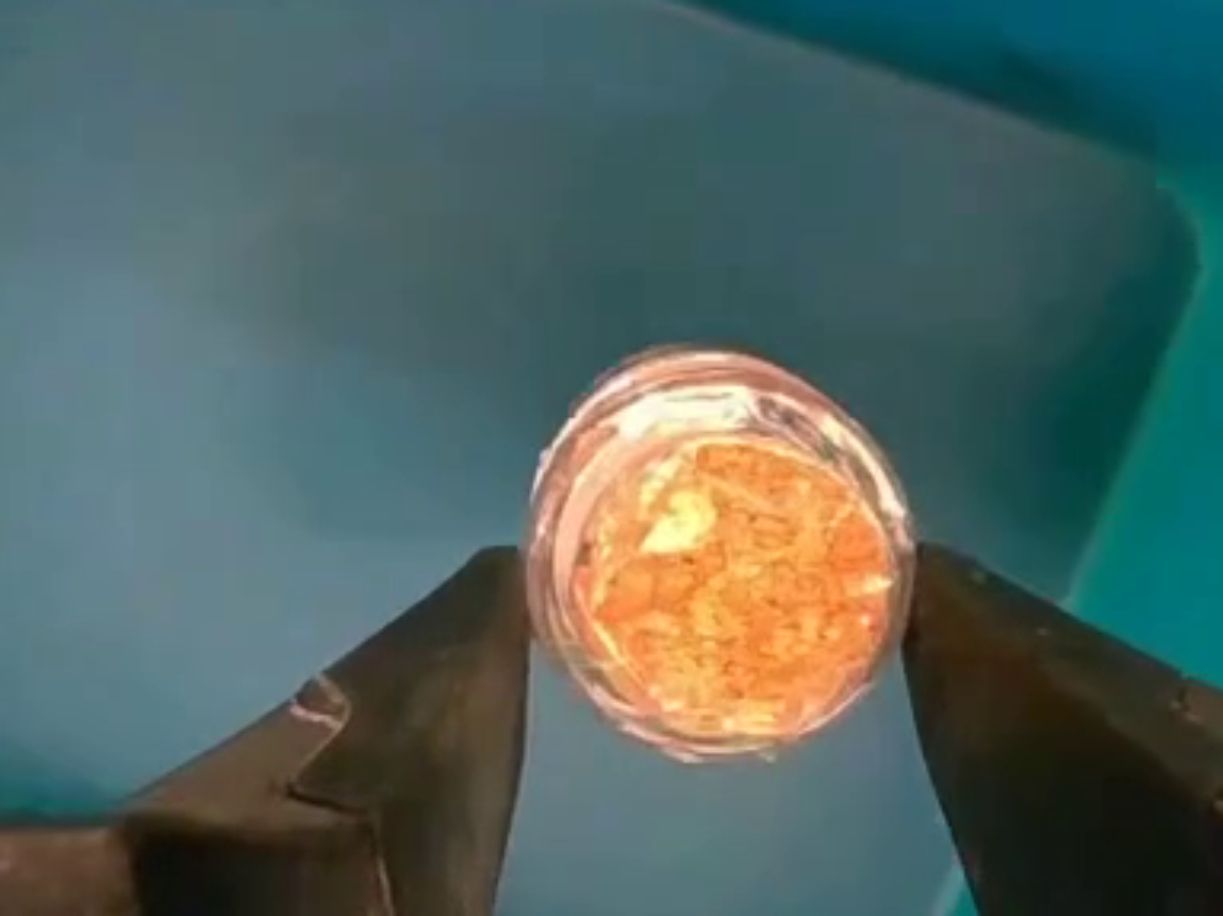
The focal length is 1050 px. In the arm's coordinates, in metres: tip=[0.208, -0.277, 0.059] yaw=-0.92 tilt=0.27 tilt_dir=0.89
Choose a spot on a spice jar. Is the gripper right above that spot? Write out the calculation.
Spice jar: pixel (716, 550)
Spot straight below the gripper: (741, 600)
Error right in the picture ≈ -0.003 m
Error up in the picture ≈ 0.006 m
Picture right, in the arm's axes = (cos(yaw), sin(yaw)) = (cos(-0.92), sin(-0.92)) = (0.606, -0.796)
Picture up, in the arm's axes = (-sin(yaw), cos(yaw)) = (0.796, 0.606)
Move = error right × picture right + error up × picture up = -0.003 × (0.606, -0.796) + 0.006 × (0.796, 0.606) = (0.003, 0.006) m
New position = tip + move = (0.208, -0.277) + (0.003, 0.006) = (0.211, -0.271) m
Length of the move = √(0.003² + 0.006²) = 0.007 m
Lined up (within 0.02 m)? 0.007 < 0.02, so yes
